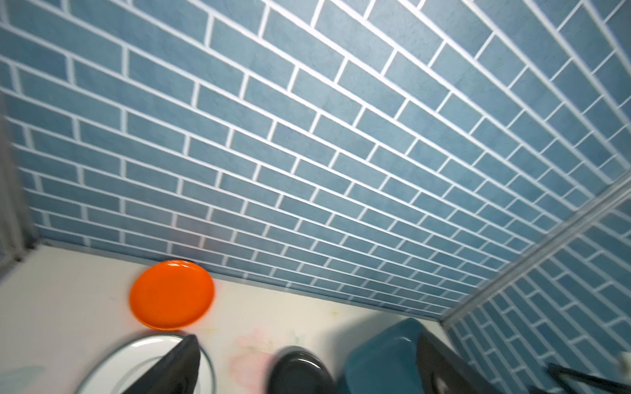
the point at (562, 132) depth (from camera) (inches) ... 18
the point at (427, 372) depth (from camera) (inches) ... 3
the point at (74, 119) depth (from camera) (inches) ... 13
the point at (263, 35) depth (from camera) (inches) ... 12
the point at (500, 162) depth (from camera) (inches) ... 19
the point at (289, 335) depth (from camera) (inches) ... 20
